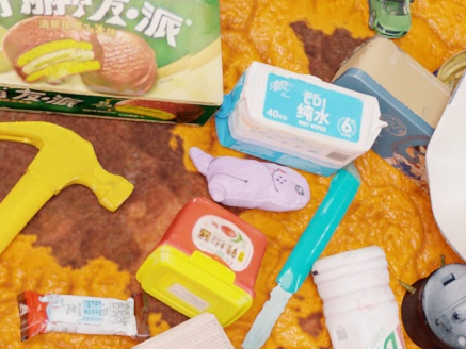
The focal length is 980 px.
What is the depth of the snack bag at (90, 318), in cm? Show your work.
Opposite edges: (19, 314), (146, 313)
True size ≈ 10.3 cm
Apparent size = √((146 − 19)² + (314 − 313)²) = 127 px
Distance = focal length × true size ÷ apparent size = 980 × 10.3 ÷ 127 = 79.5 cm
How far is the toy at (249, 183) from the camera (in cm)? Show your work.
Opposite edges: (194, 166), (309, 189)
True size ≈ 10.4 cm
Apparent size = √((309 − 194)² + (189 − 166)²) = 117 px
Distance = focal length × true size ÷ apparent size = 980 × 10.4 ÷ 117 = 87.1 cm
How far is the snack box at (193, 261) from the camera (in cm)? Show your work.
Opposite edges: (159, 242), (252, 302)
True size ≈ 9.3 cm
Apparent size = √((252 − 159)² + (302 − 242)²) = 111 px
Distance = focal length × true size ÷ apparent size = 980 × 9.3 ÷ 111 = 82.1 cm
